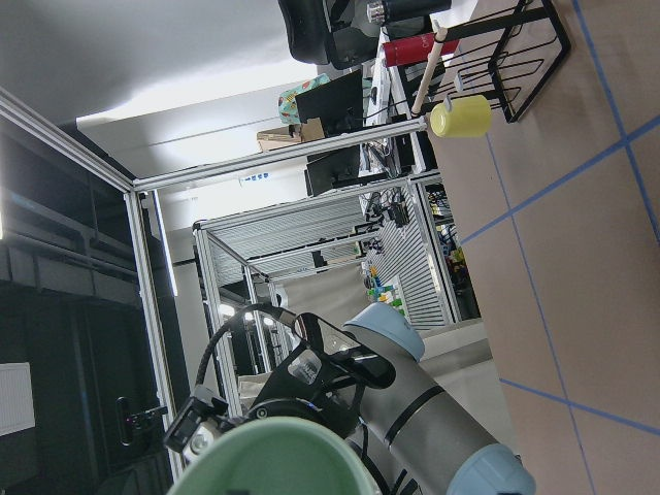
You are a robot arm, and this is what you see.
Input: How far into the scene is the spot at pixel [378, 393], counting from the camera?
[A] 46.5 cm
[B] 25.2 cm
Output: A
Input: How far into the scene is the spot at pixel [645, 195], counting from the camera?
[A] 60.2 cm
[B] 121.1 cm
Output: A
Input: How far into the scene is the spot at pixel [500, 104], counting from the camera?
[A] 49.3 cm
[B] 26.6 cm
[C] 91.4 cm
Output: C
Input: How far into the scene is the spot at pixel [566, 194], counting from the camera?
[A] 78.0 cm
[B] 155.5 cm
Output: A
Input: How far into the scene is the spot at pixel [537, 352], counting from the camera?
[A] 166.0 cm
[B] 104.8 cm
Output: B
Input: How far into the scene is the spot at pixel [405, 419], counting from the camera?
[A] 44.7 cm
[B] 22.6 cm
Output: A
